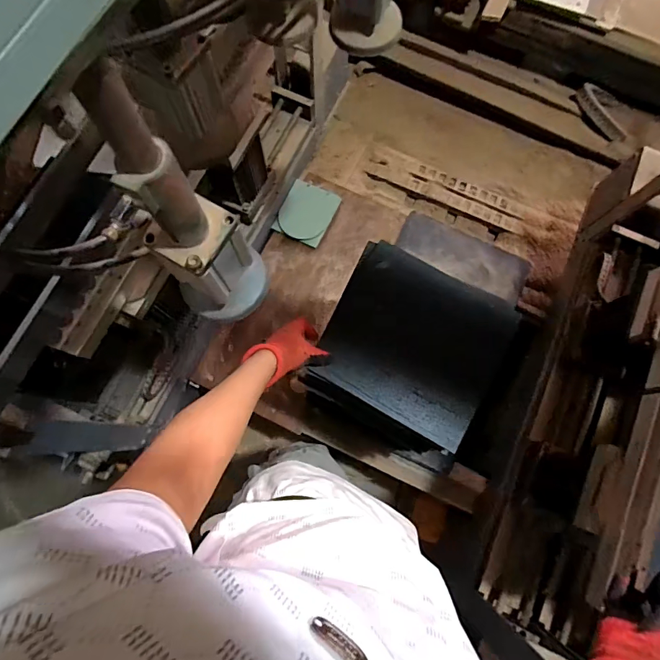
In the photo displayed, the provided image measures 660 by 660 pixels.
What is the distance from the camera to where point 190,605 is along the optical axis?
0.164 meters

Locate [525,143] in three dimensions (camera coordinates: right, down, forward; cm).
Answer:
(75.6, -72.2, 162.9)

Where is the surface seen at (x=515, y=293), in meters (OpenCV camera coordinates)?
(0.520, -0.104, 1.181)

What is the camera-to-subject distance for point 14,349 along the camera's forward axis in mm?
537

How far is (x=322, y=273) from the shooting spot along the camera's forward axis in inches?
46.10

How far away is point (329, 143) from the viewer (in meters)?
1.469

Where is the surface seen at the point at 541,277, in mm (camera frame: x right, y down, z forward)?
(693, -172, 1380)

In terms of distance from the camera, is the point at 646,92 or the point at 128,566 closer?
the point at 128,566

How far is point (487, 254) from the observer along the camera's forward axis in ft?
3.937

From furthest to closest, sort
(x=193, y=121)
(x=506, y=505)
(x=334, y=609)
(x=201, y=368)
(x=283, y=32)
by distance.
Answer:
(x=201, y=368), (x=506, y=505), (x=283, y=32), (x=193, y=121), (x=334, y=609)

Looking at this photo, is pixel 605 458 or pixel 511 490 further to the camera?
pixel 511 490

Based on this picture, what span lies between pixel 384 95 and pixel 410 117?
0.139 m

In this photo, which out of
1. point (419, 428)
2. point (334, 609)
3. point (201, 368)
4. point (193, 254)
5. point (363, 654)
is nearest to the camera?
point (363, 654)

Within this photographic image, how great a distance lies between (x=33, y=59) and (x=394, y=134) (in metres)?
1.806

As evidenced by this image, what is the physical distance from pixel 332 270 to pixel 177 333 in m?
0.454

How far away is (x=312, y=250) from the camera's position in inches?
46.81

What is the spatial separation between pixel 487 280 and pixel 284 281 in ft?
1.909

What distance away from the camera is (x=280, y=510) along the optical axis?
45.5 centimetres

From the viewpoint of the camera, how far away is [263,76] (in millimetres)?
1073

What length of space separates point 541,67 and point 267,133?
121.4 centimetres

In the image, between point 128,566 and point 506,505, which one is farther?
point 506,505

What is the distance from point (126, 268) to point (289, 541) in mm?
544

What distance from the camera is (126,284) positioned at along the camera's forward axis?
0.718 meters
